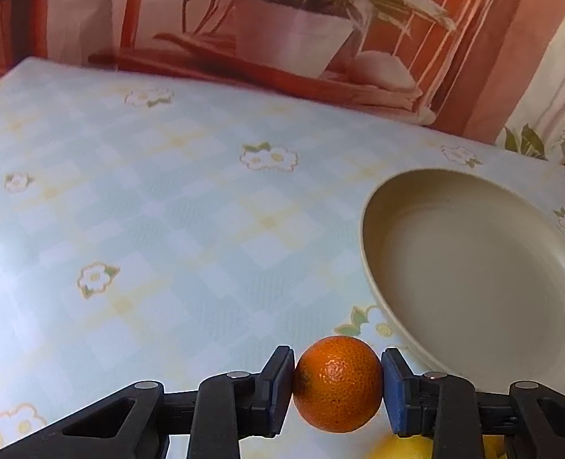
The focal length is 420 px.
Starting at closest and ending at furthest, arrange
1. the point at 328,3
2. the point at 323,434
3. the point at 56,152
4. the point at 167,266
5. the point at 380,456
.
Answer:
the point at 380,456
the point at 323,434
the point at 167,266
the point at 56,152
the point at 328,3

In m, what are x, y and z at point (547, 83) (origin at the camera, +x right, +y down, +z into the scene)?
(0.363, -0.214, 0.477)

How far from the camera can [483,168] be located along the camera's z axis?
0.39 meters

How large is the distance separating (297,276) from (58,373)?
148 mm

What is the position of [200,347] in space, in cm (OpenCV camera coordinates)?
(-4.3, 5.9, 20.7)

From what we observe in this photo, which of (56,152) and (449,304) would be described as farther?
(56,152)

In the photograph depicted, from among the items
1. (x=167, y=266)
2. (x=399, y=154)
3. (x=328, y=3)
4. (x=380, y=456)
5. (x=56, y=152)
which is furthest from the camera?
(x=328, y=3)

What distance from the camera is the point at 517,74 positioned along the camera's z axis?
476 millimetres

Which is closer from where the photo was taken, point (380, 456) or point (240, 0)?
point (380, 456)

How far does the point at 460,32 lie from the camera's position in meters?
0.44

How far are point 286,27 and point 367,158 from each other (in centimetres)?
21.5

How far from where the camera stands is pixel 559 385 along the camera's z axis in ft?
0.65

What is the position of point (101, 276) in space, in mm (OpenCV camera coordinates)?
(-105, 25, 225)

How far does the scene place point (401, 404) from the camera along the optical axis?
0.331 feet

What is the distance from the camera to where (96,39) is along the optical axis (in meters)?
0.47

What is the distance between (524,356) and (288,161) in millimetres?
226

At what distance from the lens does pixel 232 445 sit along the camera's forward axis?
0.07m

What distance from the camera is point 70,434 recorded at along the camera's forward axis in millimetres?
73

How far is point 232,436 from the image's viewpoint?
0.07 metres

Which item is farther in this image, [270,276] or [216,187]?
[216,187]

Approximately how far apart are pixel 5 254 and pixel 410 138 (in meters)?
0.36

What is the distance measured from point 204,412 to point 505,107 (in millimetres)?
588

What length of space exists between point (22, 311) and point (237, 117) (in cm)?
24.2
